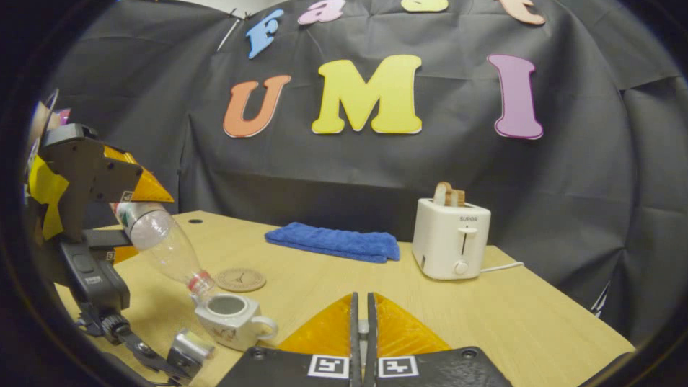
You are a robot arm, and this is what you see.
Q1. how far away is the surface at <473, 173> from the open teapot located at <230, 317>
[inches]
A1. Best guess: 24.8 inches.

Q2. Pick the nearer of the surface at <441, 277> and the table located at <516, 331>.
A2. Closer: the table located at <516, 331>

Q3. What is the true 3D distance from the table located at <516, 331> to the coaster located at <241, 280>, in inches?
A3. Estimated: 17.6 inches.

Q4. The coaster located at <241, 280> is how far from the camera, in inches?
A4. Depth: 14.0 inches.

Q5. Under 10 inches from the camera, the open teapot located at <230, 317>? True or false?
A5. True.

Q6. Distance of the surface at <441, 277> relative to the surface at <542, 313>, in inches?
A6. roughly 8.7 inches

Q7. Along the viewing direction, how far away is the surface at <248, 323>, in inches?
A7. 7.1 inches, roughly.

